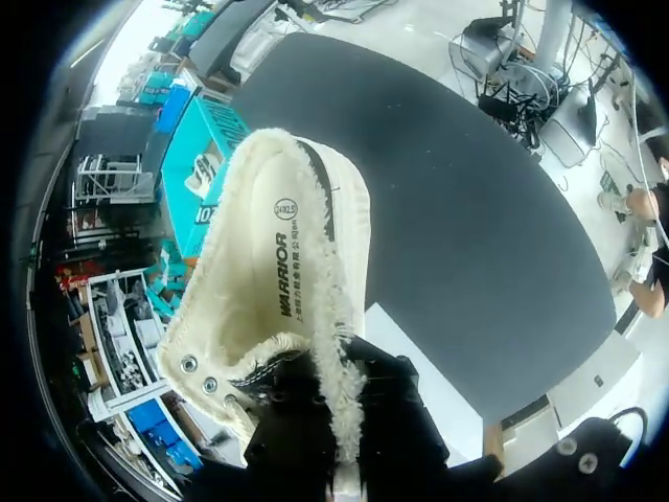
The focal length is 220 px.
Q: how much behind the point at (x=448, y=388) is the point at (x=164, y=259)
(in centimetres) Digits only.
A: 82
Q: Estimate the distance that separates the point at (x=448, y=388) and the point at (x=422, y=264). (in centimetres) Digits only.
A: 25
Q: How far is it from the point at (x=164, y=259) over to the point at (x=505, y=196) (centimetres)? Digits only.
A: 174
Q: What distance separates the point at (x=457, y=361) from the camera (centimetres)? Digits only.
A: 33
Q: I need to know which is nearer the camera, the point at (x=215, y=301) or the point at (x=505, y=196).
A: point at (x=215, y=301)
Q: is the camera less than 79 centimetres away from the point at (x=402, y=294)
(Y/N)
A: Y
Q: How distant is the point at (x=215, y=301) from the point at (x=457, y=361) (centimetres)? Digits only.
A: 40
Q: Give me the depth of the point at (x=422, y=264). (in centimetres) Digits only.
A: 35
